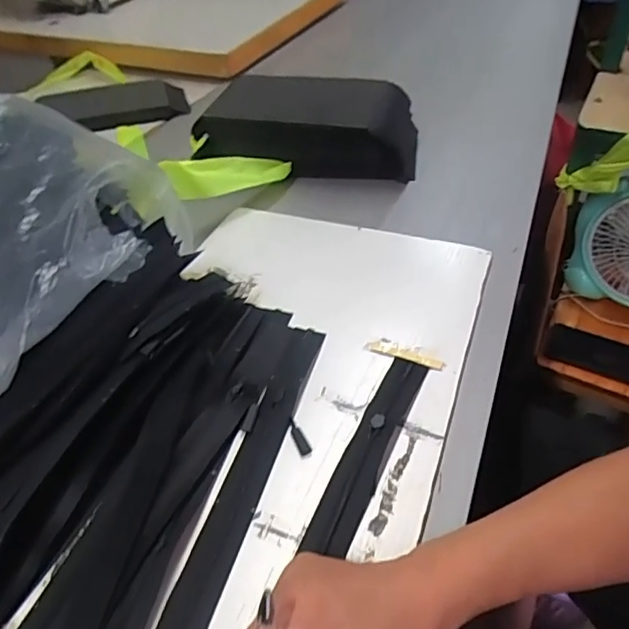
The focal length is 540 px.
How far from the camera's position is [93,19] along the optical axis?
1163 millimetres

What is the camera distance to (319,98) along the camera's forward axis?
0.732m

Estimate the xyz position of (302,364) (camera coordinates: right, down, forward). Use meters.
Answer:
(-0.010, 0.043, 0.465)

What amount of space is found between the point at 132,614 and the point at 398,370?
0.857 ft

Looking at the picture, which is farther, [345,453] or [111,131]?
[111,131]

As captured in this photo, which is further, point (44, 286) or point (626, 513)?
point (44, 286)

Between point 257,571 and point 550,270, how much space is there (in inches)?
22.55

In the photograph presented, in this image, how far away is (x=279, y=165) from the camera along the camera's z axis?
2.255 feet

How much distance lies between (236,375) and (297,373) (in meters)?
0.051

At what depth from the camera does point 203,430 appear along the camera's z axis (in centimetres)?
42.5

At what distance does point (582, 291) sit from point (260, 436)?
2.470 ft

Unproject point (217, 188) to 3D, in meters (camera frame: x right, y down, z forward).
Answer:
(-0.112, -0.145, 0.610)

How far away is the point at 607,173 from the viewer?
770 mm

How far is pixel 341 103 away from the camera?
2.397ft

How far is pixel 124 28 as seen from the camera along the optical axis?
1.209 metres

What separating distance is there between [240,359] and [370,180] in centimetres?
34.5

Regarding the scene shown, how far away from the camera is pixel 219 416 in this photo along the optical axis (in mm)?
433

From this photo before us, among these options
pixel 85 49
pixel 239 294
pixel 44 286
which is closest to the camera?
pixel 44 286

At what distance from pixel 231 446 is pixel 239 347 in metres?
0.098

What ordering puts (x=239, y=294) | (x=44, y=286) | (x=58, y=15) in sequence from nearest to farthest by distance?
(x=44, y=286)
(x=239, y=294)
(x=58, y=15)

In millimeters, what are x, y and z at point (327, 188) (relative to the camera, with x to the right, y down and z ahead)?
(18, -172, 724)

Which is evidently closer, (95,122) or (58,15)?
(95,122)

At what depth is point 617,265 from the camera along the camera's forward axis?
0.884 metres
